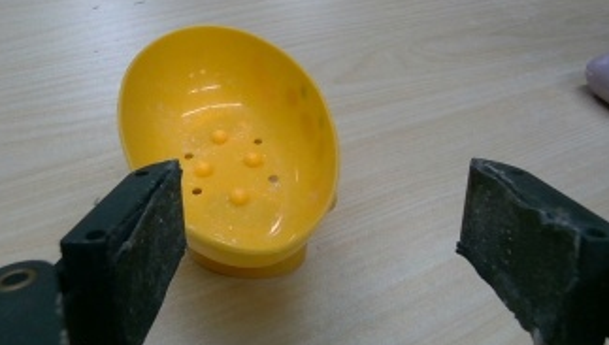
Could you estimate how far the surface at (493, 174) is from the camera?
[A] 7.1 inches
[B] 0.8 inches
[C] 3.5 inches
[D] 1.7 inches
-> C
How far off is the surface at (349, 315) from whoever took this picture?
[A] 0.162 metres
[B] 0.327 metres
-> A
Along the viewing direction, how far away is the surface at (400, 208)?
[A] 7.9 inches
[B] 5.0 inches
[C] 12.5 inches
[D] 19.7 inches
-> A
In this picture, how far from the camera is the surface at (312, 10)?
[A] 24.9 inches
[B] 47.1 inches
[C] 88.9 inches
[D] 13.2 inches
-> D
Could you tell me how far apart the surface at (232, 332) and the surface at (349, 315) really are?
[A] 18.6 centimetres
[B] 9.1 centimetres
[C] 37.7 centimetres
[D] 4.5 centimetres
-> D
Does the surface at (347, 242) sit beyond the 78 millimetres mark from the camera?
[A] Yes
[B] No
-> A
